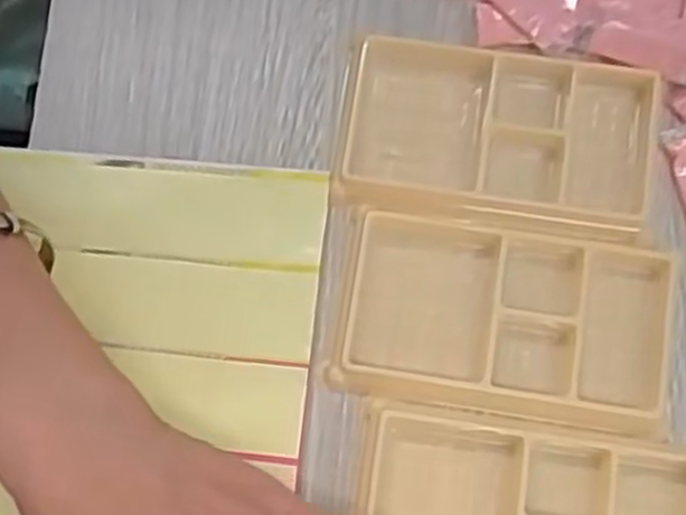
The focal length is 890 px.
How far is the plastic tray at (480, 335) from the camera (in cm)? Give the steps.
Endpoints: (340, 295), (670, 347)
Real size ~ 13.7 cm
Size in the image = sqrt((670 - 340)**2 + (347 - 295)**2) = 334 px
Distance from the camera = focal length * real size / size in the image = 890 * 13.7 / 334 = 36.5 cm
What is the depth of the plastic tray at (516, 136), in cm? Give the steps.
Endpoints: (342, 112), (657, 151)
Real size ~ 13.4 cm
Size in the image = sqrt((657 - 342)**2 + (151 - 112)**2) = 317 px
Distance from the camera = focal length * real size / size in the image = 890 * 13.4 / 317 = 37.6 cm
